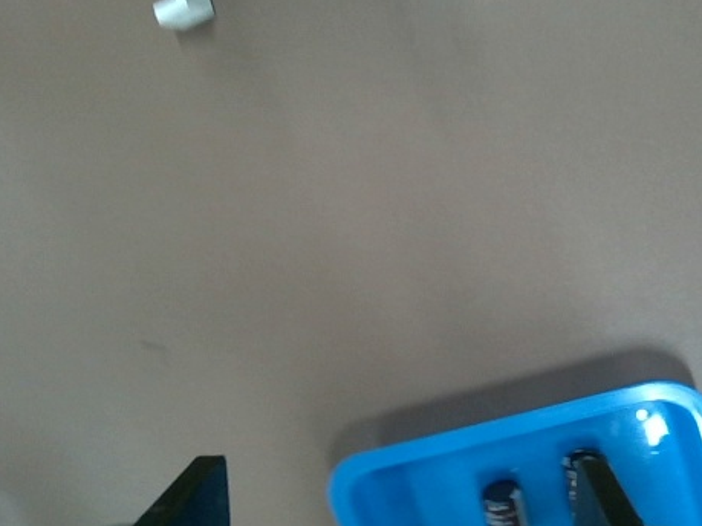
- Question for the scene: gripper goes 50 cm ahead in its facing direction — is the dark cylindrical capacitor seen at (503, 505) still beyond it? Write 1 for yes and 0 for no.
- 0
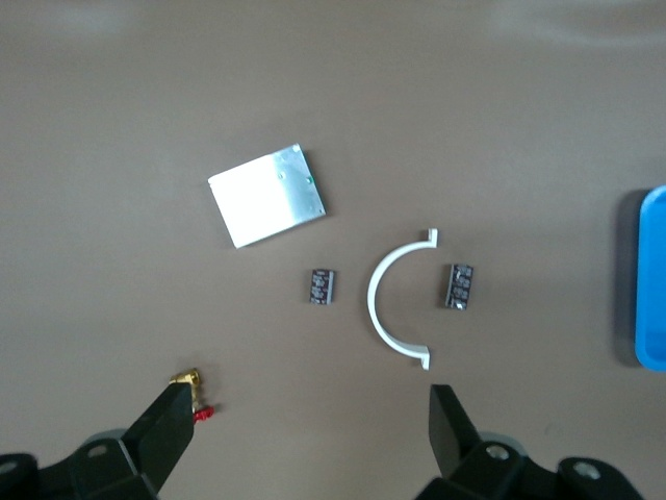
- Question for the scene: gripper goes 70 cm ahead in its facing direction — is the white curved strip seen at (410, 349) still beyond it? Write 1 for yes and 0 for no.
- 0
